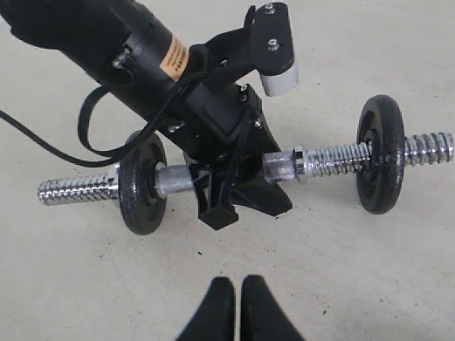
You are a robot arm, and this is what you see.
[request] In which lateral direction, left or right, does the bar near (x=328, y=159) sit relative to the gripper?
[reply] Right.
[request] What's the along-axis gap between the gripper tips and the bar near (x=328, y=159)? A rough figure will do.
[reply] 20 cm.
